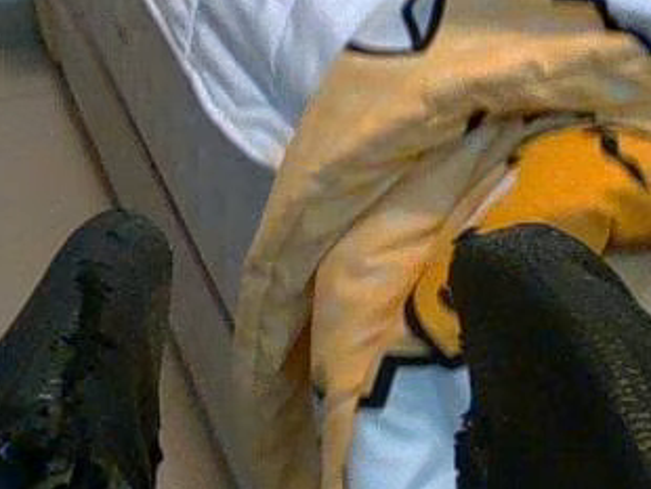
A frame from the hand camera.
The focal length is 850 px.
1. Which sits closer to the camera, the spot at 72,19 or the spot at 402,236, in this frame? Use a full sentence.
Of the spot at 72,19 and the spot at 402,236, the one in front from the camera's view is the spot at 402,236.
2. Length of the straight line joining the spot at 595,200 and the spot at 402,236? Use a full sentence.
The distance from the spot at 595,200 to the spot at 402,236 is 7.9 centimetres.
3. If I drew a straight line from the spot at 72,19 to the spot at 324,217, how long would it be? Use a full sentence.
The estimated distance from the spot at 324,217 to the spot at 72,19 is 92.4 centimetres.
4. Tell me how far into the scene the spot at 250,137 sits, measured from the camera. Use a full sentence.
From the viewpoint of this photo, the spot at 250,137 is 54.3 centimetres away.
